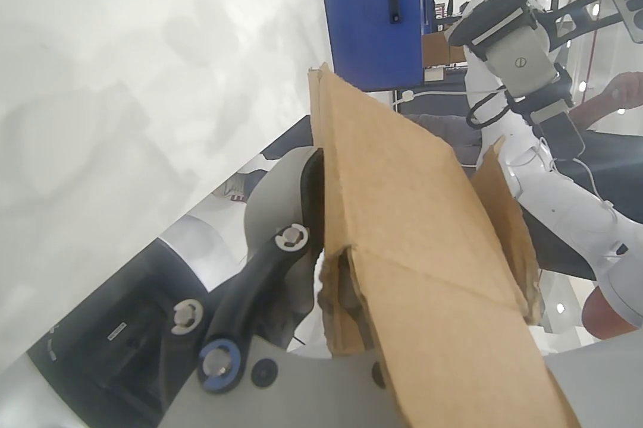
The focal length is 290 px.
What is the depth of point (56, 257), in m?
0.170
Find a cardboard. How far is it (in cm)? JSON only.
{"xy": [435, 51], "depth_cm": 73.6}
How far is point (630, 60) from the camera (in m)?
4.932
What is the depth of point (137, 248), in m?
0.220
